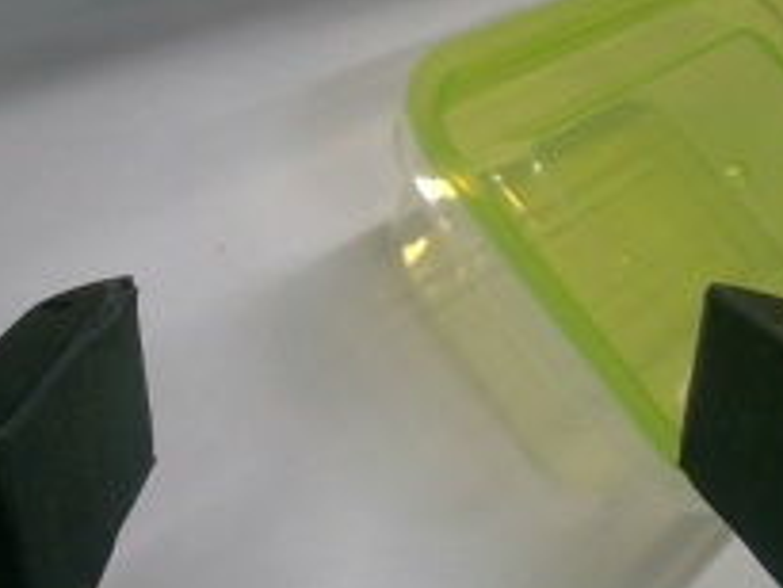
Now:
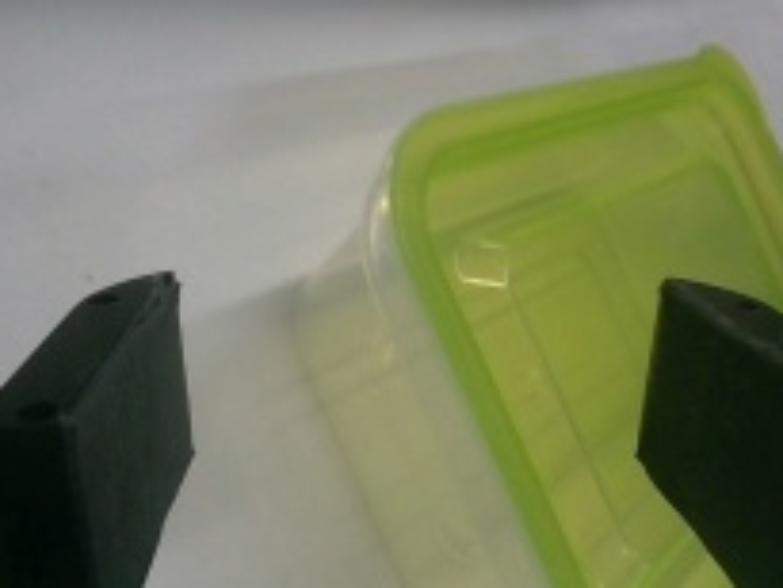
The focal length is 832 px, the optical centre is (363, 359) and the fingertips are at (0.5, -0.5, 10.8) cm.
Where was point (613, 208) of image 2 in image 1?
[650, 93]
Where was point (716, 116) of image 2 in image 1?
out of view
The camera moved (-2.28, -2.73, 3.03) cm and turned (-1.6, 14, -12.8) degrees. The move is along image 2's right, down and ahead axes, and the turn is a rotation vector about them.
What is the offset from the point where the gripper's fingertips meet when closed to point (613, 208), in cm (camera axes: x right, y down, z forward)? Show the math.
Match in image 1: (650, 93)
Lens distortion: small
With the camera's turn undone = (650, 93) rotated by (1.6, -14, 12.8) degrees = (490, 129)
Parallax in x = 490 − 613 = -123 px
Pixels from centre = 490 − 363 = 127 px
Depth = (focal length × move right − pixels from centre × move ahead) / parallax = (832 × (-2.28) − 127 × 3.03) / (-123) = (-1896.96 − 384.81) / (-123) = -2281.77 / (-123) = 18.6 cm
Right of the camera = (x − centre x) × depth / focal length = (613 − 363) × 18.6 / 832 = 5.6 cm
Down from the camera = (y − centre y) × depth / focal length = (208 − 359) × 18.6 / 832 = -3.4 cm
From the fingertips = (right, down, depth) − fingertips = (5.6, -3.4, 18.6) − (0.5, -0.5, 10.8) = (5.1, -2.9, 7.8) cm
Is that point where the fingertips would close? no
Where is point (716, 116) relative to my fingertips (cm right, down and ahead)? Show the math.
Match in image 1: out of view, so can't triangulate
Depth by eye ≈ 21.3 cm
Right of the camera = (x − centre x) × depth / focal length = (716 − 363) × 21.3 / 832 = 9.0 cm
Down from the camera = (y − centre y) × depth / focal length = (116 − 359) × 21.3 / 832 = -6.2 cm
From the fingertips = (right, down, depth) − fingertips = (9.0, -6.2, 21.3) − (0.5, -0.5, 10.8) = (8.5, -5.7, 10.5) cm
Is that point where the fingertips would close? no
